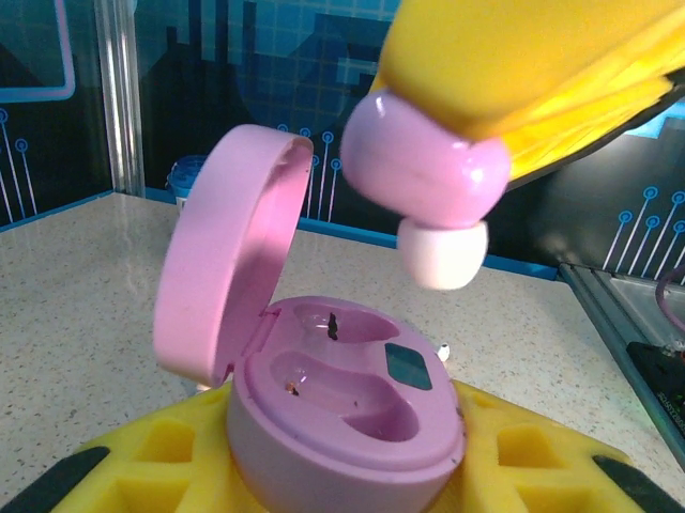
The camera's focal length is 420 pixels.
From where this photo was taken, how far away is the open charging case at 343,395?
Approximately 6.6 cm.
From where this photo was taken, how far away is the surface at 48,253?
Approximately 46.5 cm.
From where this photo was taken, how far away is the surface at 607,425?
Approximately 32.7 cm.
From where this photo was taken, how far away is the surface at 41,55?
Approximately 54.5 cm.
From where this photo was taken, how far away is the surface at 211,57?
Approximately 63.1 cm.
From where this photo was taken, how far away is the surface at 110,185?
Approximately 71.4 cm.
